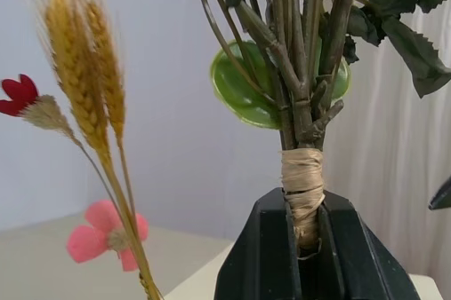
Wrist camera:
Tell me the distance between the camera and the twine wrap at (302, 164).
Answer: It's about 8.7 cm away.
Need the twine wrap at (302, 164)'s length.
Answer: It's about 2.5 cm long.
